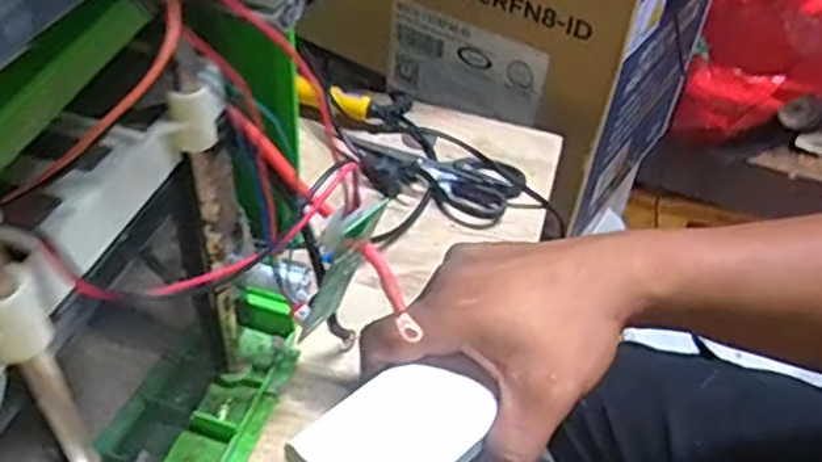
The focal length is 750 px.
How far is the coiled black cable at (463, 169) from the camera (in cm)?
53.8
